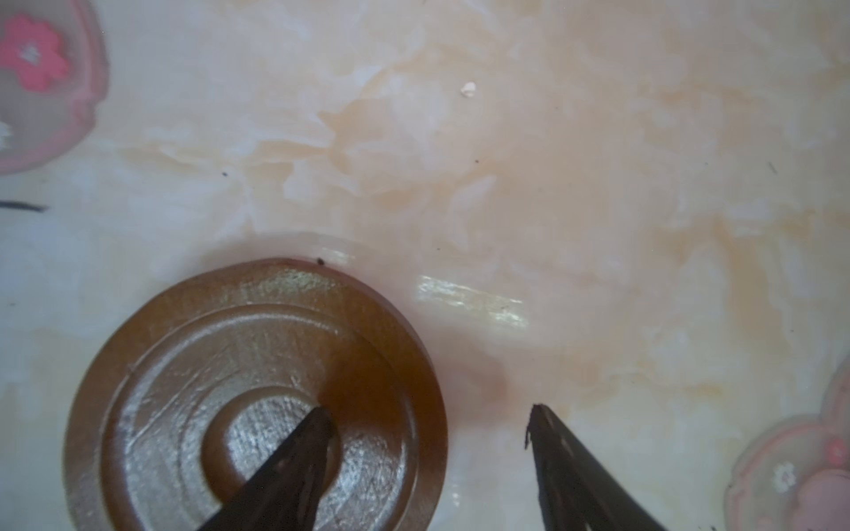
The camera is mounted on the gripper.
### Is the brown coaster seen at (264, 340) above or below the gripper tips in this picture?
above

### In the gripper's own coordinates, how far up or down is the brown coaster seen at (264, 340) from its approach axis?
2.2 cm up

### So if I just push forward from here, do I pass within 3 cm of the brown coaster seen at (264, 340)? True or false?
false

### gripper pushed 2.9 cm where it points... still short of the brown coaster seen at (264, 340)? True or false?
false

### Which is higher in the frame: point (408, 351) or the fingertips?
point (408, 351)

